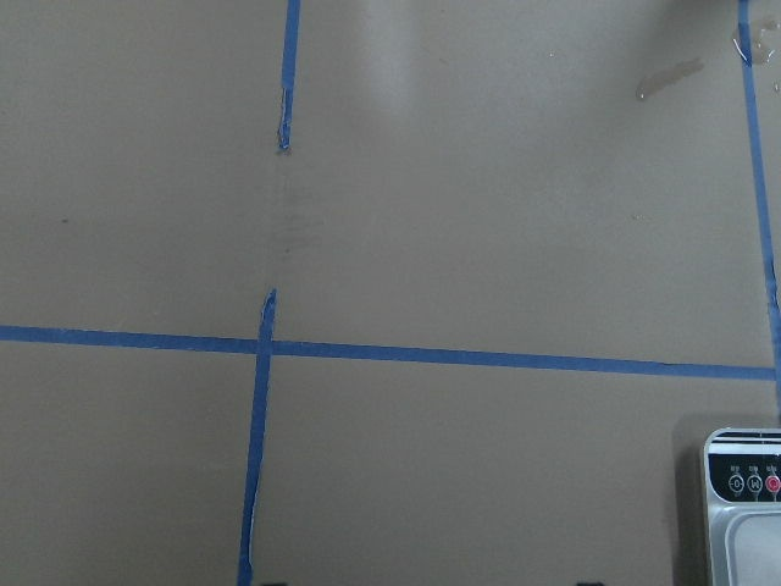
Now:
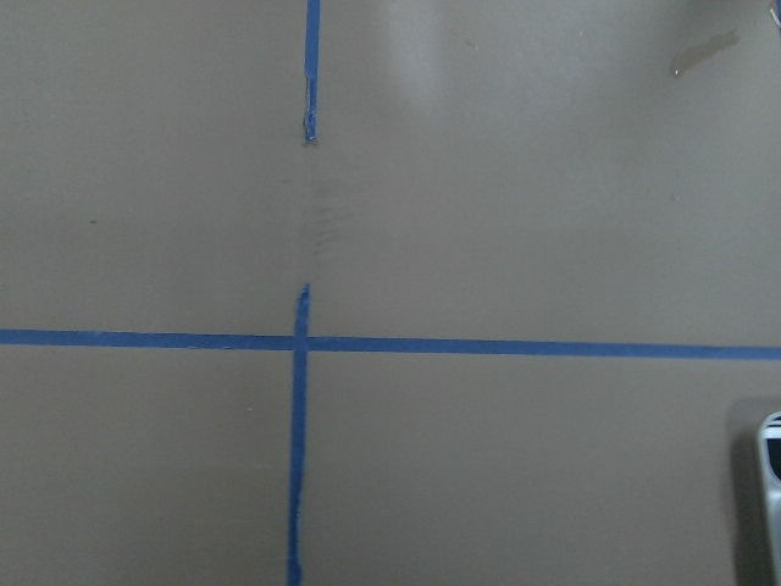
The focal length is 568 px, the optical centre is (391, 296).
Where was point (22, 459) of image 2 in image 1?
out of view
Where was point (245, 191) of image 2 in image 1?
[218, 196]
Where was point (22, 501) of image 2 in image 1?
out of view
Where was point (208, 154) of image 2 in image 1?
[183, 158]
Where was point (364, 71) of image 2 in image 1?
[339, 84]
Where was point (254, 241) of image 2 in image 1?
[224, 245]
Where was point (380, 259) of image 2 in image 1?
[346, 267]
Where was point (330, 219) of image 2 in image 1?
[299, 226]
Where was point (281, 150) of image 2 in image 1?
[254, 158]
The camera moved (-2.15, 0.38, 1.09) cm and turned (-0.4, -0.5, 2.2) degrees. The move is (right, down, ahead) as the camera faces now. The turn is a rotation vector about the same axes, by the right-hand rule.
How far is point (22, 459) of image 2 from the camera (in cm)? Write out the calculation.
In image 1: out of view, so can't triangulate
Estimated depth ≈ 35.7 cm
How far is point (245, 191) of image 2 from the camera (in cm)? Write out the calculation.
In image 1: (218, 196)
Lens distortion: small
With the camera's turn undone = (218, 196) rotated by (0.4, 0.5, -2.2) degrees = (219, 199)
Disparity in x = 219 - 245 = -26 px
Pixels from centre = 219 - 391 = -172 px
Depth = (focal length · move right - pixels from centre · move ahead) / disparity = (568 · (-2.15) - (-172) · 1.09) / (-26) = (-1221.2 - (-187.48)) / (-26) = -1033.72 / (-26) = 39.8 cm
